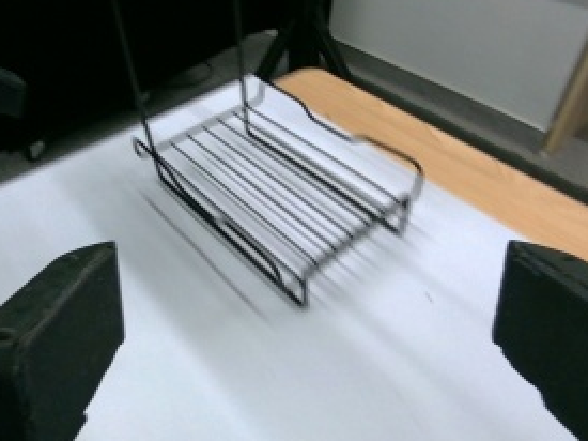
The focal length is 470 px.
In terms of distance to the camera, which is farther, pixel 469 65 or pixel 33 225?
pixel 469 65

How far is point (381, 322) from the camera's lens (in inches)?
12.66

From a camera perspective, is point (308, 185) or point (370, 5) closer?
point (308, 185)

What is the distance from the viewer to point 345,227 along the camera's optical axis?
1.265 feet

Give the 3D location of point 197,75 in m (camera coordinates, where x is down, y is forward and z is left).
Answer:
(-0.552, 1.773, 0.370)

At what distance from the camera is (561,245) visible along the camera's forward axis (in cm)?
39.0

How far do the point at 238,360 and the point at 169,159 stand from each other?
23.2 cm

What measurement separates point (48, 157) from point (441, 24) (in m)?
1.32

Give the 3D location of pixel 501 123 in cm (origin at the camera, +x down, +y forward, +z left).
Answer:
(-29.6, 146.1, -63.0)

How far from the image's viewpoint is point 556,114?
134.1 centimetres

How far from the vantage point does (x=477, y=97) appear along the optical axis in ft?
4.89

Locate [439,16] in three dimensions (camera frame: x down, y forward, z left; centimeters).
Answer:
(-62.0, 145.2, -43.9)

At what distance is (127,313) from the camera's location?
0.33 meters

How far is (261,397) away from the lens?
0.931 feet

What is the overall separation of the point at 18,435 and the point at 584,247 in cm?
42.6

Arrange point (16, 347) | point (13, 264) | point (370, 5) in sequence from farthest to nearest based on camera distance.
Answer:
point (370, 5) > point (13, 264) > point (16, 347)

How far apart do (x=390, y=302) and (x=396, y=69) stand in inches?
58.27

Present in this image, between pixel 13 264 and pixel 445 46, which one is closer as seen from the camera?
pixel 13 264

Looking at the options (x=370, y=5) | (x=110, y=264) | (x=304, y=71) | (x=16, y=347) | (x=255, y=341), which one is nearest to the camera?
(x=16, y=347)

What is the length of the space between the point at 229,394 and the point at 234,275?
0.312 feet

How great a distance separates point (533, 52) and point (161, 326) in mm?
1335

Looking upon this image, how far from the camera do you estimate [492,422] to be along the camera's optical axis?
0.27 m

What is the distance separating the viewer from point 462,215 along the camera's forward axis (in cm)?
39.2
